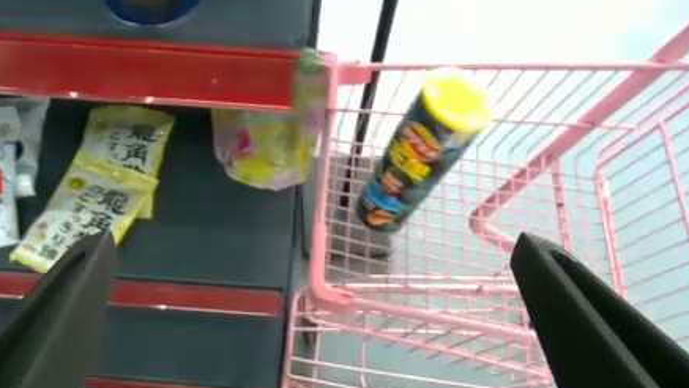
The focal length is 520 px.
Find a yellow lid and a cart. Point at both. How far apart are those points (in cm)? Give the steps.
Yellow lid: pixel (454, 101), depth ≈ 46.6 cm
Cart: pixel (644, 185), depth ≈ 144.9 cm
Gap across the image ≈ 88.1 cm
Depth gap = 144.9 - 46.6 = 98.3 cm
Straight-line distance = √(gap across the image² + depth gap²) = √(88.1² + 98.3²) = 132.0 cm
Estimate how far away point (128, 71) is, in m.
0.34
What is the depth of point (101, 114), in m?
0.81
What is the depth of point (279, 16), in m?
0.33
